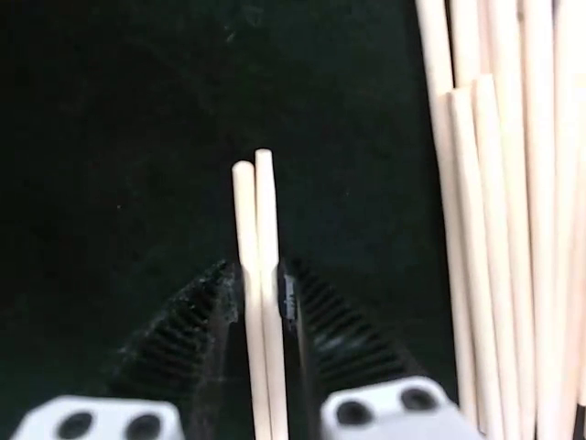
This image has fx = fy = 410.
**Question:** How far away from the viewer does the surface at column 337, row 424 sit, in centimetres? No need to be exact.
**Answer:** 7

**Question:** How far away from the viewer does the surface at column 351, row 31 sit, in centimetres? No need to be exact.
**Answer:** 10

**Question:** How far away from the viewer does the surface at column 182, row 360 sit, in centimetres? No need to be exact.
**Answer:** 9

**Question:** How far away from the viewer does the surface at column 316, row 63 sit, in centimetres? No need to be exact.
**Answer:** 10

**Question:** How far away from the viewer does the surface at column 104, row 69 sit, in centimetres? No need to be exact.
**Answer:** 10

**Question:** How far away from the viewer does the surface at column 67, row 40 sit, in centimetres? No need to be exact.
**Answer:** 9

